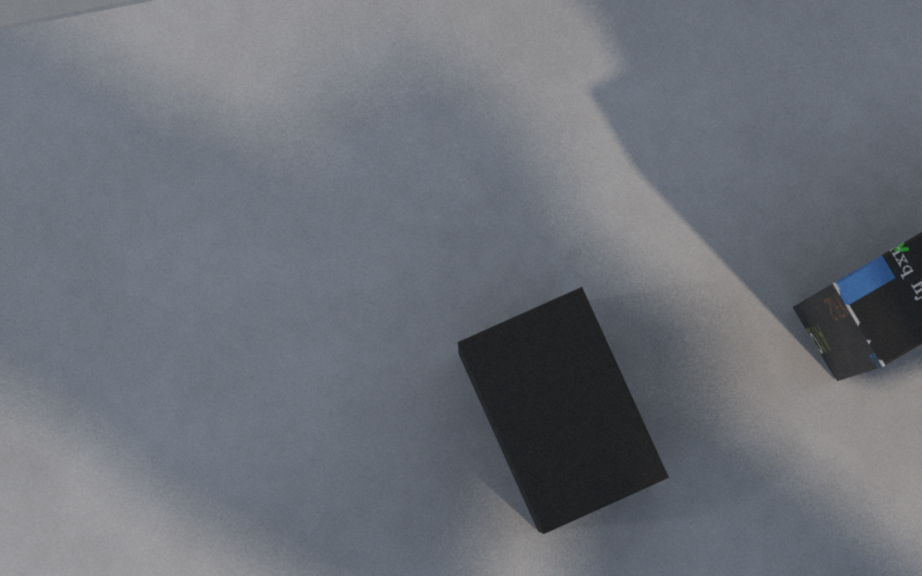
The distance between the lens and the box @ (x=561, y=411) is sixty-one centimetres.
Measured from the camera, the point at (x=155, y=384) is sixty-six centimetres away.
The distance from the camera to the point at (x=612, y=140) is sixty-seven centimetres.
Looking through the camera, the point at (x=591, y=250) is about sixty-seven centimetres away.
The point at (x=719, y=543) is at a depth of sixty-six centimetres.
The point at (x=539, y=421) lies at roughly sixty-one centimetres from the camera.
